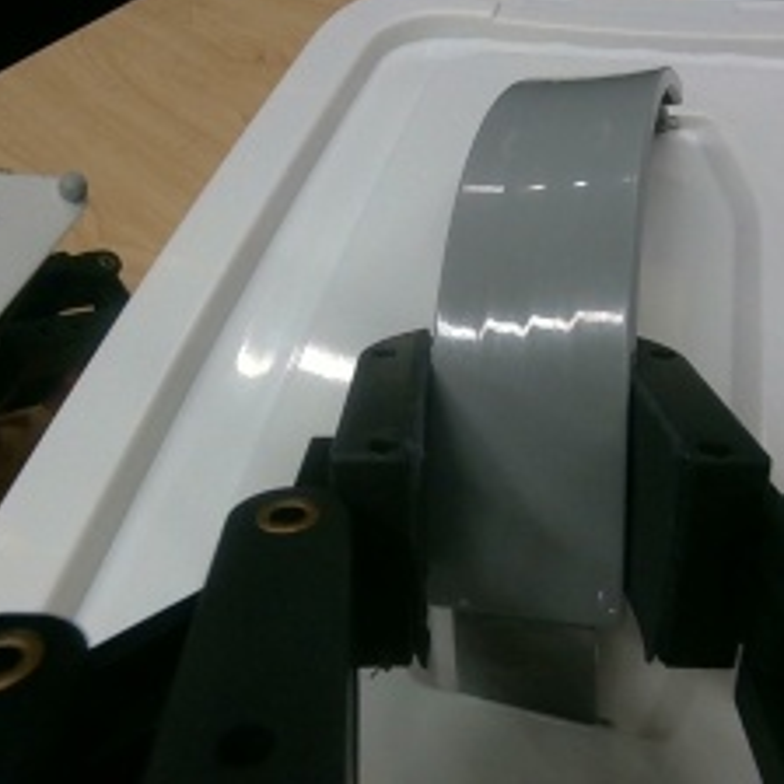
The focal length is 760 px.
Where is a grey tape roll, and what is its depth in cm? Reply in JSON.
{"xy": [537, 327], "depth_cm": 9.4}
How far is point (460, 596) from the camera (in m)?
0.094
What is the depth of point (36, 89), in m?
0.469
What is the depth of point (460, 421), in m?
0.094
